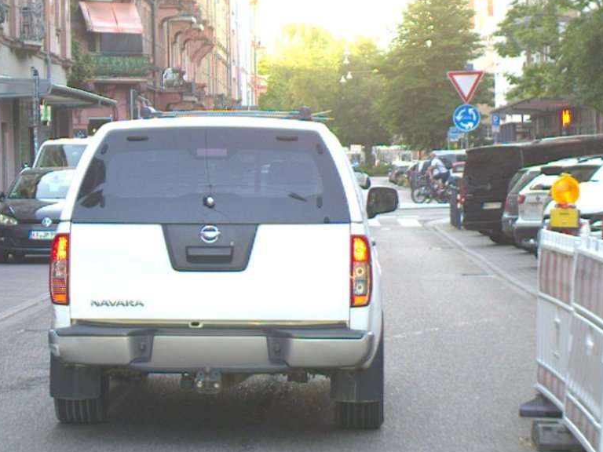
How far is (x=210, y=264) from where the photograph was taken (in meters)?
14.1

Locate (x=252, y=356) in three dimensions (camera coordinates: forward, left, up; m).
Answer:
(14.06, 0.26, -0.68)

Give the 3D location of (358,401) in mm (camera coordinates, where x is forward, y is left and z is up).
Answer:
(14711, -308, -950)

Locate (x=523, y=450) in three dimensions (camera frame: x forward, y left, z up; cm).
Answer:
(1455, -119, -120)

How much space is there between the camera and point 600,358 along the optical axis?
13.9 meters

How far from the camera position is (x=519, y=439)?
49.6ft

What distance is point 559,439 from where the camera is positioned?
14.3 metres

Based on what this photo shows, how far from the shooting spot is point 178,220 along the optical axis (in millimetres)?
14108

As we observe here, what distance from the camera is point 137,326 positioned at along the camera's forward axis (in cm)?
1409

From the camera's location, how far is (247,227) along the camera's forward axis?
554 inches

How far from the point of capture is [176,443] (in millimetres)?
14523

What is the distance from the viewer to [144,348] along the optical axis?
14.0 meters
